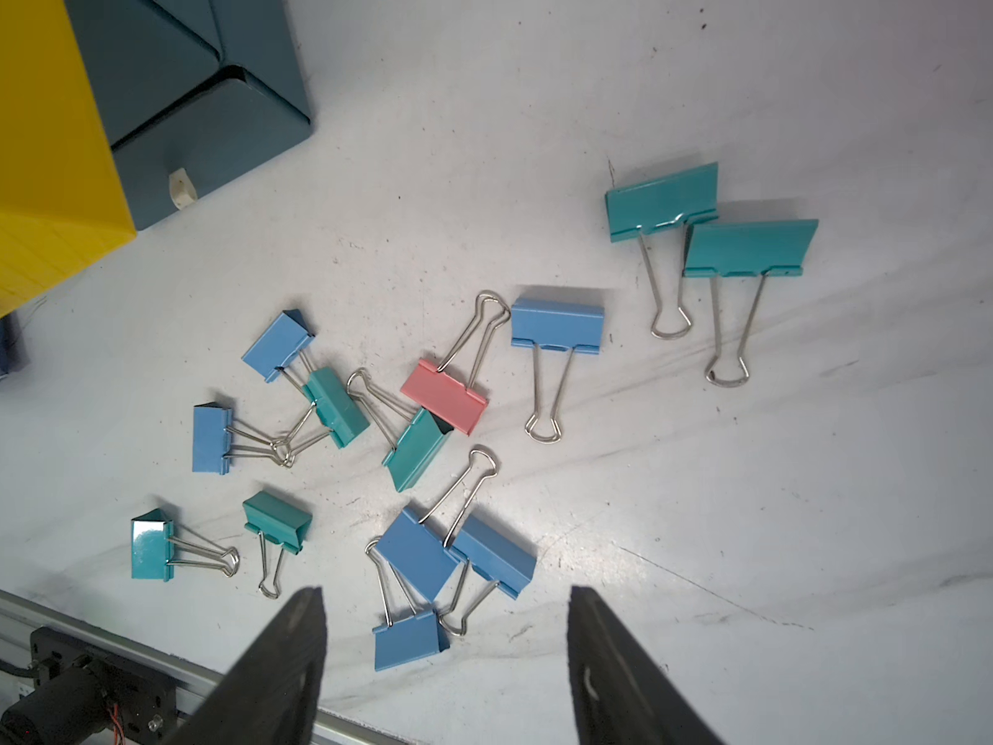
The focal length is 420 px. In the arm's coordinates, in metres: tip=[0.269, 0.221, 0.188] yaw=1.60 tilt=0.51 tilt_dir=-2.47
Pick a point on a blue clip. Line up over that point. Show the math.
Blue clip: at (285, 337)
Spot straight below the gripper: (538, 444)
Error right in the picture ≈ -0.176 m
Error up in the picture ≈ 0.062 m
Picture right, in the arm's axes = (cos(yaw), sin(yaw)) = (cos(1.60), sin(1.60)) = (-0.029, 1.000)
Picture up, in the arm's axes = (-sin(yaw), cos(yaw)) = (-1.000, -0.029)
Move = error right · picture right + error up · picture up = -0.176 · (-0.029, 1.000) + 0.062 · (-1.000, -0.029) = (-0.057, -0.178) m
Goal = tip + move = (0.269, 0.221) + (-0.057, -0.178) = (0.212, 0.043) m
Distance to move = √((-0.057)² + (-0.178)²) = 0.187 m
Lined up already (within 0.02 m)? 0.187 ≥ 0.02, so no
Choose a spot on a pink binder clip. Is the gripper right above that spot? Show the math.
Pink binder clip: at (438, 392)
Spot straight below the gripper: (538, 444)
Error right in the picture ≈ -0.061 m
Error up in the picture ≈ 0.030 m
Picture right, in the arm's axes = (cos(yaw), sin(yaw)) = (cos(1.60), sin(1.60)) = (-0.029, 1.000)
Picture up, in the arm's axes = (-sin(yaw), cos(yaw)) = (-1.000, -0.029)
Move = error right · picture right + error up · picture up = -0.061 · (-0.029, 1.000) + 0.030 · (-1.000, -0.029) = (-0.028, -0.062) m
Goal = tip + move = (0.269, 0.221) + (-0.028, -0.062) = (0.241, 0.159) m
Distance to move = √((-0.028)² + (-0.062)²) = 0.068 m
Lined up (within 0.02 m)? 0.068 ≥ 0.02, so no
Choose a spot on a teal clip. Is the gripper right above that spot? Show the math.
Teal clip: at (732, 249)
Spot straight below the gripper: (538, 444)
Error right in the picture ≈ 0.094 m
Error up in the picture ≈ 0.102 m
Picture right, in the arm's axes = (cos(yaw), sin(yaw)) = (cos(1.60), sin(1.60)) = (-0.029, 1.000)
Picture up, in the arm's axes = (-sin(yaw), cos(yaw)) = (-1.000, -0.029)
Move = error right · picture right + error up · picture up = 0.094 · (-0.029, 1.000) + 0.102 · (-1.000, -0.029) = (-0.105, 0.091) m
Goal = tip + move = (0.269, 0.221) + (-0.105, 0.091) = (0.164, 0.312) m
Distance to move = √((-0.105)² + 0.091²) = 0.139 m
Lined up (within 0.02 m)? 0.139 ≥ 0.02, so no
